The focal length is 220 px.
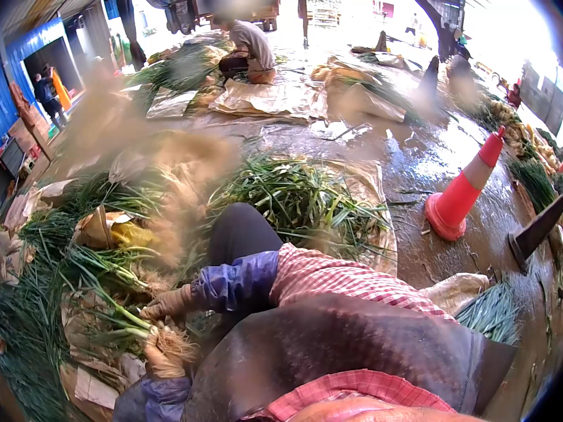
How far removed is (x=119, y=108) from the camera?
1.541 metres

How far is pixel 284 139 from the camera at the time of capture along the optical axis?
1.376 meters

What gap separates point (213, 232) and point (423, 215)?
41.75 inches

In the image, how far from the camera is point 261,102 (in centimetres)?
159.9

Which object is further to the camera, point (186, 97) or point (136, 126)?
point (186, 97)

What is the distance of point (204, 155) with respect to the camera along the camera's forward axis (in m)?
1.135

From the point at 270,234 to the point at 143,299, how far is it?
1.718 feet

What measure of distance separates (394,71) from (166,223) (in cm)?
354.1

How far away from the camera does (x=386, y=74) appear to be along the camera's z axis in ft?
7.657

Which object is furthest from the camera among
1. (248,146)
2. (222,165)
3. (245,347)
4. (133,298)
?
(248,146)

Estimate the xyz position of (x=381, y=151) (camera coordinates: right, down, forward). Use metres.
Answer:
(0.672, -0.397, 1.293)

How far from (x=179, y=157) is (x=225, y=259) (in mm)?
742

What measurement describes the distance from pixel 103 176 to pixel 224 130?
88.5 centimetres

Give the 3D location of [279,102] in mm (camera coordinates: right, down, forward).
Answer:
(-10, -871, 1585)

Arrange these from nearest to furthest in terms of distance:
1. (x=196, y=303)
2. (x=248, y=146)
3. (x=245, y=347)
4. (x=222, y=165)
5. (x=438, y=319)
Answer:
(x=438, y=319) → (x=245, y=347) → (x=196, y=303) → (x=222, y=165) → (x=248, y=146)

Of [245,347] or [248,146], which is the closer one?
[245,347]

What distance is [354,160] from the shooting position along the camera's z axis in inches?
48.49

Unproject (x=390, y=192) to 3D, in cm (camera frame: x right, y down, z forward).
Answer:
(60.8, -10.2, 109.6)

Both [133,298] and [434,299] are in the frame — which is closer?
[133,298]

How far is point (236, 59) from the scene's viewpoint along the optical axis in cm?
179.6

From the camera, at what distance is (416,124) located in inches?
58.07

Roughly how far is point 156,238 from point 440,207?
1.362 meters

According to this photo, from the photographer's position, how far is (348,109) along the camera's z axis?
4.980ft
